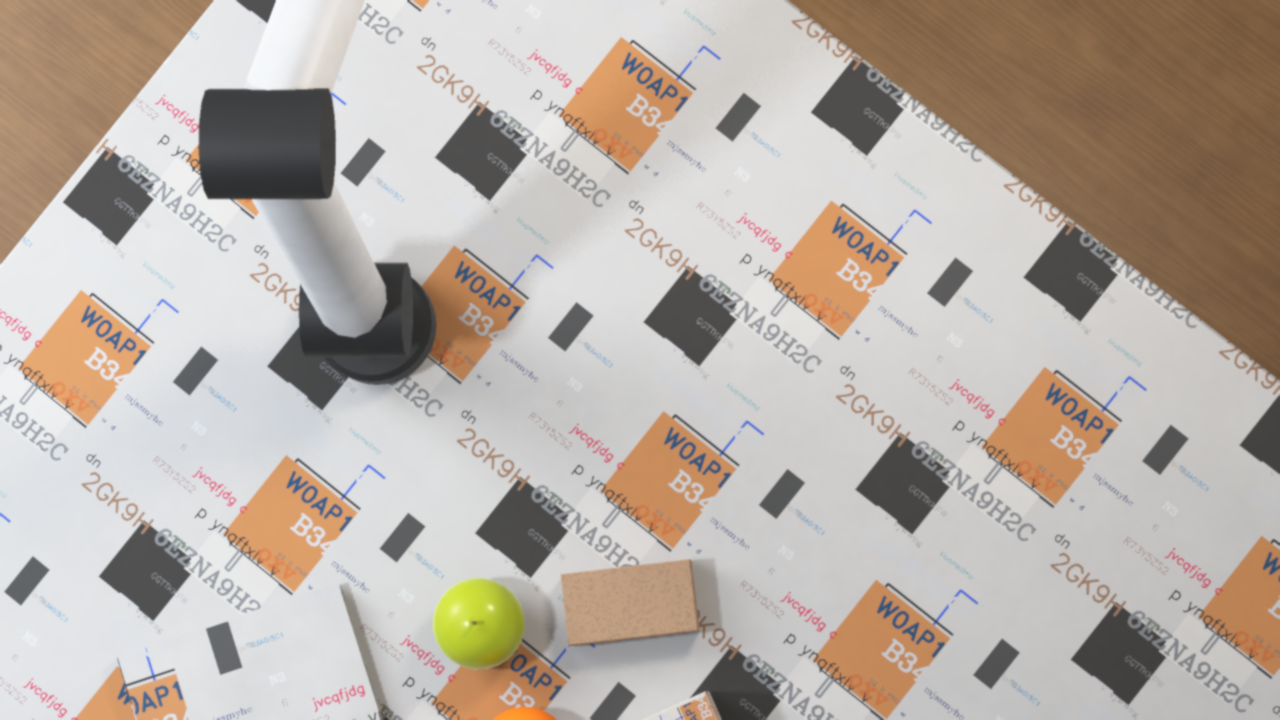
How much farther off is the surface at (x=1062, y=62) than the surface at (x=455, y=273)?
by 0.63 metres
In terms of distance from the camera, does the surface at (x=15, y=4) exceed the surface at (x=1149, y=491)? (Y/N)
Y.
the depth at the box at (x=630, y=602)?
I'd estimate 2.28 metres.
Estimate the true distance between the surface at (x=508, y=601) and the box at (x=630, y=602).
It comes to 0.08 metres.
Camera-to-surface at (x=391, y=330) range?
Somewhere near 2.20 metres.
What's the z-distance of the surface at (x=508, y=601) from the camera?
About 2.27 metres from the camera.
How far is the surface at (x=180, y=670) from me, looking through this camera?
It's about 2.30 metres away.
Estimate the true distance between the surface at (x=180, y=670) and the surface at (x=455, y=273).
Roughly 0.32 metres.
